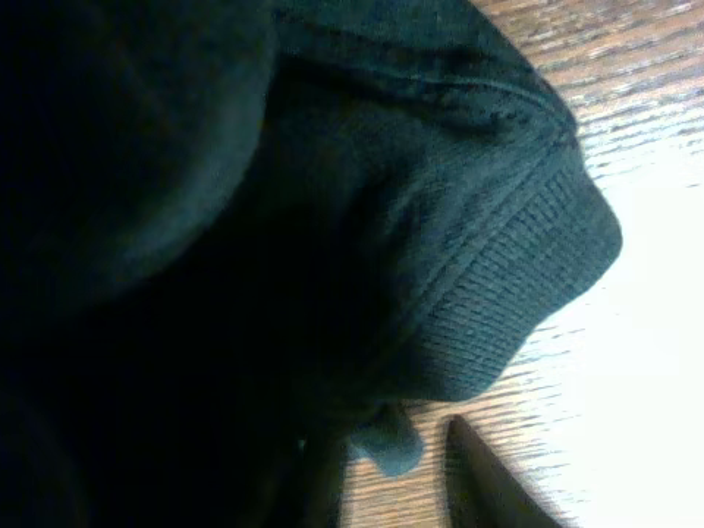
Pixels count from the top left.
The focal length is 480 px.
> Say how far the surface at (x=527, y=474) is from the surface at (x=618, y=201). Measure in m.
0.069
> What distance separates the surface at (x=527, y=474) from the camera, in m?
0.111
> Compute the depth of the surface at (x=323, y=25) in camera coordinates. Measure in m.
0.073
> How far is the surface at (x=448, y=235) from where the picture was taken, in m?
0.080
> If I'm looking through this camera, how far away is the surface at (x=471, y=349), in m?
0.087
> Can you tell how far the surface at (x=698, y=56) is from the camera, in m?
0.070
